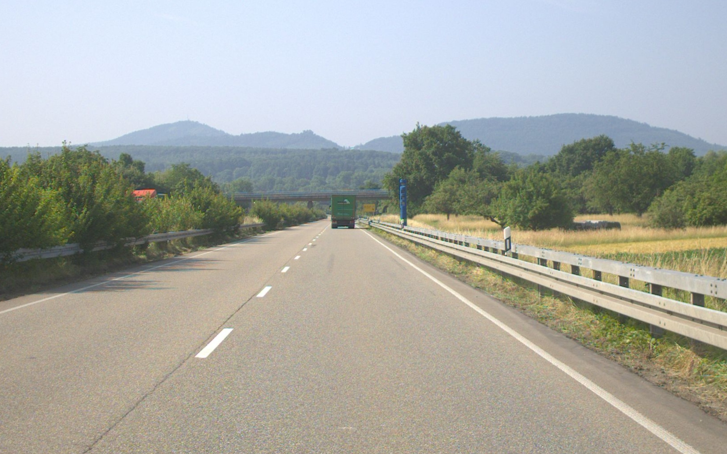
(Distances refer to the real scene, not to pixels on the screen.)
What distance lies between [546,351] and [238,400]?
581 centimetres

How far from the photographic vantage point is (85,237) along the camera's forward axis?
122 ft

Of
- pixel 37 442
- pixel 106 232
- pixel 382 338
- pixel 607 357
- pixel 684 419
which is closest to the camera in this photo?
pixel 37 442

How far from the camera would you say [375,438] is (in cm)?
1071

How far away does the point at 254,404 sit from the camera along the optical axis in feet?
40.8

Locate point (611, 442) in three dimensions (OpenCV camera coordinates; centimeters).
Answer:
(168, 146, 1044)

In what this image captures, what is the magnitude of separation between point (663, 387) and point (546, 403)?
2.29 meters

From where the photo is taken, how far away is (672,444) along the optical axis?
413 inches

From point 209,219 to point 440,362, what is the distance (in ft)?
180

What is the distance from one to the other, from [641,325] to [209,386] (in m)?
6.96

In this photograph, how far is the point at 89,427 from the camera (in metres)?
10.9

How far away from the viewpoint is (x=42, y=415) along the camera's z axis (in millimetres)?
11606

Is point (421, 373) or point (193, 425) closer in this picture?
point (193, 425)

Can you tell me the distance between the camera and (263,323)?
21.4 m

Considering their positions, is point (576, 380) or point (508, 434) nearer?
point (508, 434)

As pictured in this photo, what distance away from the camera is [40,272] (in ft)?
114

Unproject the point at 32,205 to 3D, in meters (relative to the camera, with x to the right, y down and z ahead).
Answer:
(-7.30, -0.47, 33.87)

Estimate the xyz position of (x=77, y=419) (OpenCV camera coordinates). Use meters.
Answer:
(-2.14, 1.43, 11.47)

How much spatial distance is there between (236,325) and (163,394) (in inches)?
320

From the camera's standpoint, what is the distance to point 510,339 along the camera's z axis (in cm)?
1921

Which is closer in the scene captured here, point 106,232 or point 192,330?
point 192,330

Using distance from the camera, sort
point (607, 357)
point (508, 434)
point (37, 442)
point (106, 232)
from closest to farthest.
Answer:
point (37, 442) < point (508, 434) < point (607, 357) < point (106, 232)

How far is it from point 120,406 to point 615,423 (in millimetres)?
3872
